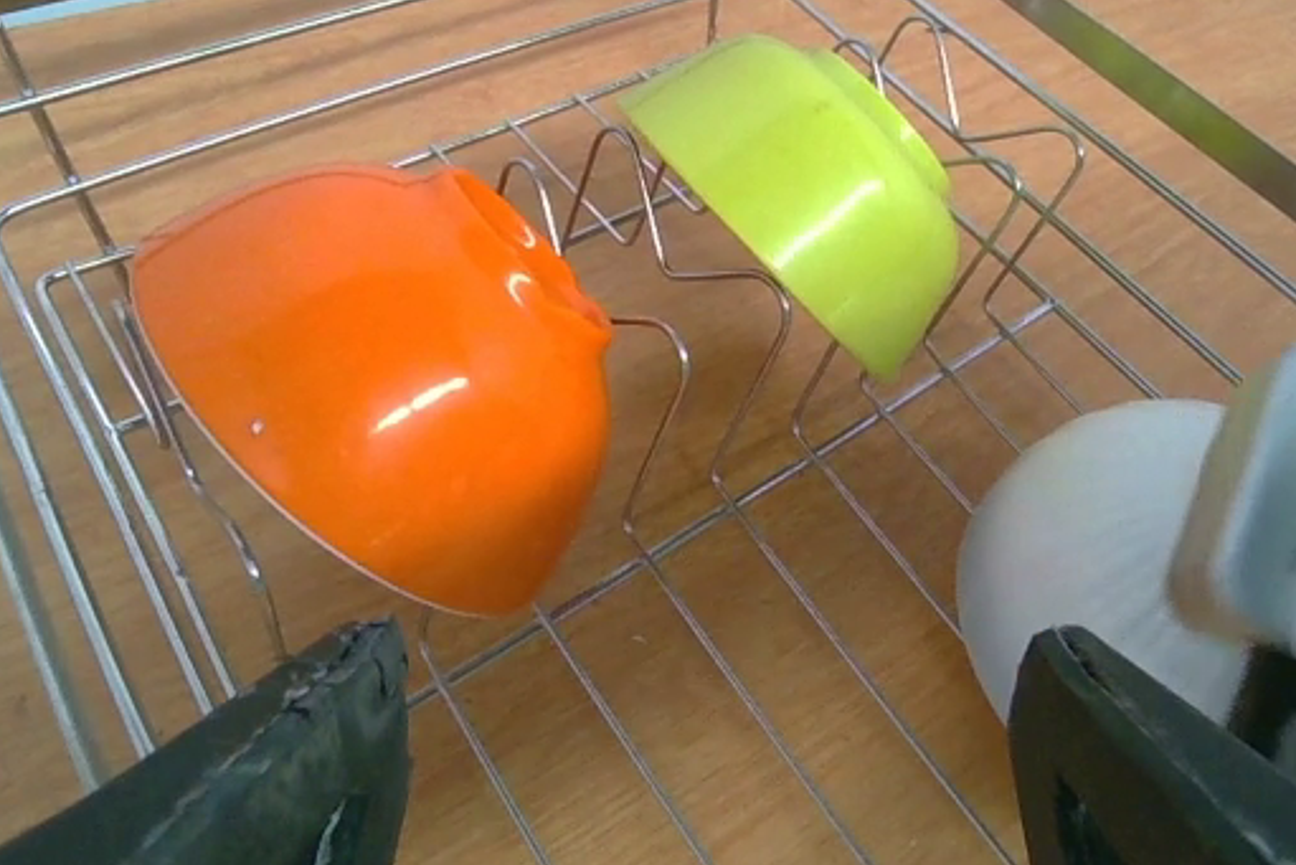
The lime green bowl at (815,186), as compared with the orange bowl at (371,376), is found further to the right in the image.
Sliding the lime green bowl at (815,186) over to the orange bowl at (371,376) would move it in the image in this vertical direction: down.
